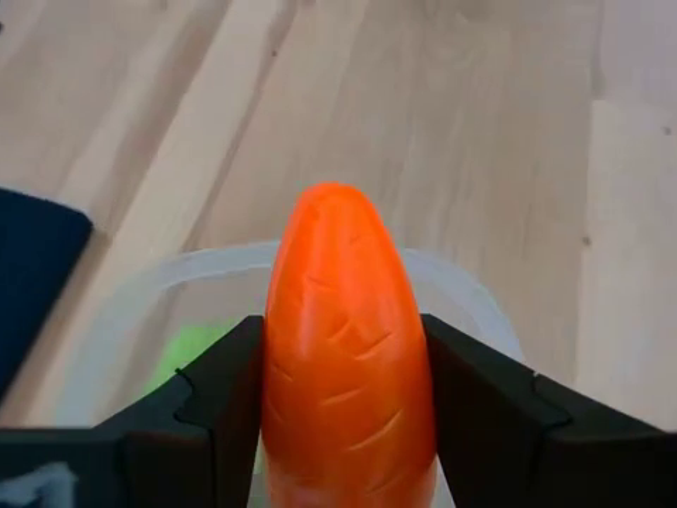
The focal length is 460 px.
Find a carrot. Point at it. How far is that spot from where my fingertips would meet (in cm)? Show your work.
Where the fingertips would meet: at (339, 333), depth ≈ 10.9 cm
Carrot: at (343, 339), depth ≈ 8.4 cm
Ahead = object depth - fingertip depth = 8.4 - 10.9 = -2.5 cm
Right of the fingertips ≈ -0.2 cm
Down from the fingertips ≈ -0.3 cm
Distance = √(ahead² + right² + down²) = √((-2.5)² + (-0.2)² + (-0.3)²) = 2.5 cm
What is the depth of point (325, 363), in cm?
8.4
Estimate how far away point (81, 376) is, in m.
0.22
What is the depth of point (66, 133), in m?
0.28
